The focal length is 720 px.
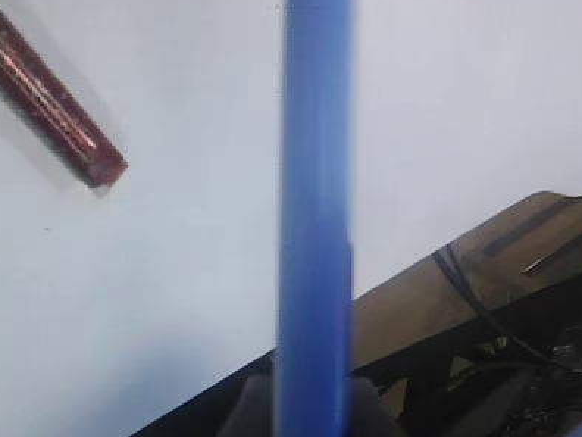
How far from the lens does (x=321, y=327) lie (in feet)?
0.26

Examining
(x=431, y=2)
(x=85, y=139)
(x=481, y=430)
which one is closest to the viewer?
(x=85, y=139)

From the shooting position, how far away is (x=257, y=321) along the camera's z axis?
0.29 metres

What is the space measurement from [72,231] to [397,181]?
0.478 feet

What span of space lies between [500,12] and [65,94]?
0.642ft

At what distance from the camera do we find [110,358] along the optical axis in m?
0.26

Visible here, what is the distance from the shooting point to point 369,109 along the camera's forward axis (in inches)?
11.29

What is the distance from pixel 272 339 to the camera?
305 millimetres

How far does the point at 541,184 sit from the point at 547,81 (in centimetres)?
6.0

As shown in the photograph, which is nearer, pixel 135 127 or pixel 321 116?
pixel 321 116

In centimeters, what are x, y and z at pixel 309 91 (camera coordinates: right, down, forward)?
(0.2, -1.4, 7.8)

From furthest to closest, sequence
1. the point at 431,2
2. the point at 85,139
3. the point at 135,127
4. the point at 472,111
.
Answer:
the point at 472,111 → the point at 431,2 → the point at 135,127 → the point at 85,139

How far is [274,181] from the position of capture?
27.1 cm

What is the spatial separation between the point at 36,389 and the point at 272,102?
0.13 m

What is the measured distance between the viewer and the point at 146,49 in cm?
21.9

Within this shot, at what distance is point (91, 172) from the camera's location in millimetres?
213

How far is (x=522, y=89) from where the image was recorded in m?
0.34

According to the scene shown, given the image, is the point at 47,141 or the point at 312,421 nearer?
the point at 312,421

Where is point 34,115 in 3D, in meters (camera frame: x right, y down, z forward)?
(-0.070, -0.028, 0.198)

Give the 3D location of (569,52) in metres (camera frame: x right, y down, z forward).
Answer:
(0.135, -0.081, 0.355)

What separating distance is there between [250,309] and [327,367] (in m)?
0.21

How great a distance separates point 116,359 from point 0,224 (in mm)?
71

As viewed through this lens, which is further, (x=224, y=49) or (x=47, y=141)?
(x=224, y=49)
